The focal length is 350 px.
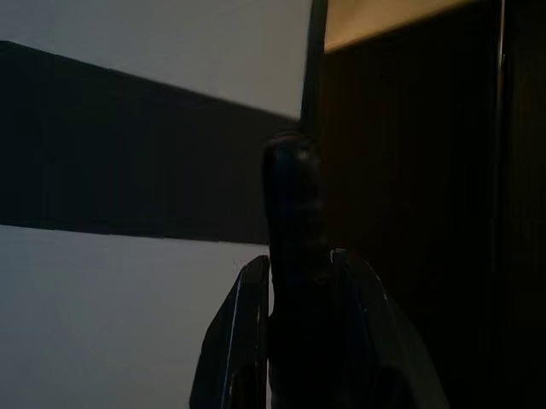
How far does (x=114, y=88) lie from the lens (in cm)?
43.8

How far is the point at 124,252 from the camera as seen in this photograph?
44.8 cm

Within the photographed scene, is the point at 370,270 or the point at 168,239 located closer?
the point at 370,270

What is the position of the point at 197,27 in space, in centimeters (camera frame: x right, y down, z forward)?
(-10.9, -24.9, 49.2)

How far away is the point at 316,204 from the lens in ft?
0.289

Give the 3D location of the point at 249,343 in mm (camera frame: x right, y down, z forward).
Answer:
(-5, 30, 71)

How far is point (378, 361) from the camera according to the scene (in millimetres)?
66

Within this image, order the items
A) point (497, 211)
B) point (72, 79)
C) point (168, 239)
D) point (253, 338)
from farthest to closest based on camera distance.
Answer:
1. point (497, 211)
2. point (168, 239)
3. point (72, 79)
4. point (253, 338)

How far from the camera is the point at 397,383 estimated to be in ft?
0.207

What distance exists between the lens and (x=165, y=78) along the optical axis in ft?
1.549

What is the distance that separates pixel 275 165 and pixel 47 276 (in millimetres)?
423

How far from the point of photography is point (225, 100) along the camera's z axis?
524 mm

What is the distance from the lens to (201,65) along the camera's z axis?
49.9cm

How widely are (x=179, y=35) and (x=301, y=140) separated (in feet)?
1.522

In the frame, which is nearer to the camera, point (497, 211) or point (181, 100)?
point (181, 100)

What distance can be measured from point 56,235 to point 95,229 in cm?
4.2

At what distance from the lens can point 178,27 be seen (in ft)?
1.564

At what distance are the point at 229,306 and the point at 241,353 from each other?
0.043 ft

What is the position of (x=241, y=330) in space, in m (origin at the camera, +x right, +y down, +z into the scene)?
(-0.007, 0.028, 0.073)

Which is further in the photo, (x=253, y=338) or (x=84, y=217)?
(x=84, y=217)

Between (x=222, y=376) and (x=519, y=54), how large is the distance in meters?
1.099

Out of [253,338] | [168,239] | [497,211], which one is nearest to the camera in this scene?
[253,338]
